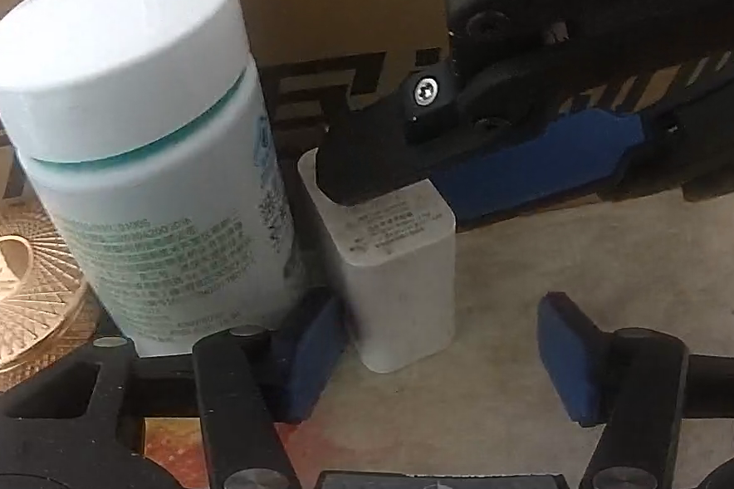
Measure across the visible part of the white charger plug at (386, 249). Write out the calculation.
True span ≈ 2.8 cm
Endpoints: (332, 267), (455, 227)
Apparent span = √((455 − 332)² + (267 − 227)²) = 129 px
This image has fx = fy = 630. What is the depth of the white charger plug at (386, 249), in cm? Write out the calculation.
Distance from the camera = focal length × true span ÷ apparent span = 630 × 2.8 ÷ 129 = 13.7 cm
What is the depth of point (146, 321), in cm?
11.4
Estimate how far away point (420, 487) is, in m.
0.062
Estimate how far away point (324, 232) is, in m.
0.138
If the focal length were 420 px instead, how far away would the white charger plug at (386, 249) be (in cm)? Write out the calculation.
Distance from the camera = focal length × true span ÷ apparent span = 420 × 2.8 ÷ 129 = 9.1 cm
